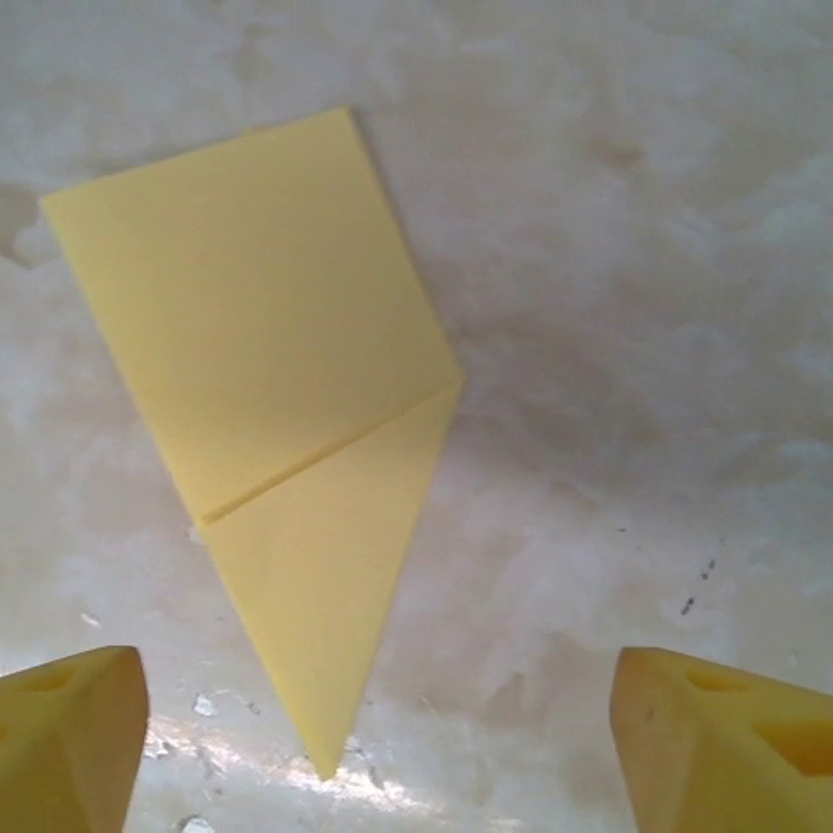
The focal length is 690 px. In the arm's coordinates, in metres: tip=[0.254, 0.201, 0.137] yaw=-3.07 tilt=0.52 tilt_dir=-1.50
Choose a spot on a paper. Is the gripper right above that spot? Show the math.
Paper: pixel (276, 417)
Going straight down, the gripper lands at: (375, 560)
Offset right in the picture: about -0.032 m
Offset up in the picture: about 0.045 m
Picture right, in the arm's axes = (cos(yaw), sin(yaw)) = (cos(-3.07), sin(-3.07)) = (-0.997, -0.072)
Picture up, in the arm's axes = (-sin(yaw), cos(yaw)) = (0.072, -0.997)
Move = offset right * picture right + offset up * picture up = -0.032 * (-0.997, -0.072) + 0.045 * (0.072, -0.997) = (0.035, -0.043) m
Target = tip + move = (0.254, 0.201) + (0.035, -0.043) = (0.289, 0.158) m
Distance to move = sqrt(0.035^2 + (-0.043)^2) = 0.055 m
Lined up (within 0.02 m)? 0.055 >= 0.02, so no
